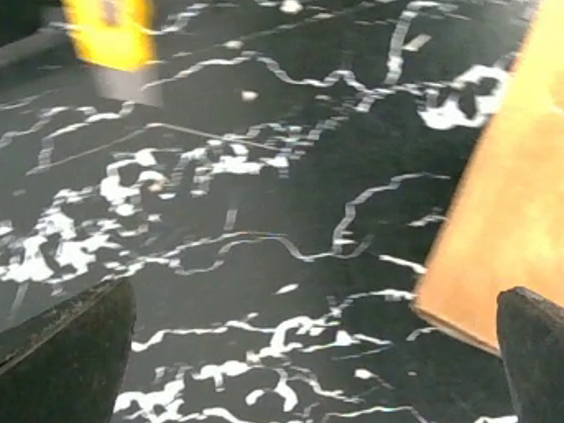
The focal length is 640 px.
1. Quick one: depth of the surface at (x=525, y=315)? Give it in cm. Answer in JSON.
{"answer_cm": 13}
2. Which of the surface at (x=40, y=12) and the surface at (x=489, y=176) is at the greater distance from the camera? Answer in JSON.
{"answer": "surface at (x=40, y=12)"}
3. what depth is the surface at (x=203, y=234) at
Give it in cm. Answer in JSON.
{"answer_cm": 36}
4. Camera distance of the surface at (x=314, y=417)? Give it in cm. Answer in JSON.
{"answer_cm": 35}
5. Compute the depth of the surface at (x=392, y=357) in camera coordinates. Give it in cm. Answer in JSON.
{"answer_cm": 32}
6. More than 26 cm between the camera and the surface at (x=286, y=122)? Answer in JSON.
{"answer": true}
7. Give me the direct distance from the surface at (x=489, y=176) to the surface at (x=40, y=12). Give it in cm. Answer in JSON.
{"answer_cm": 26}
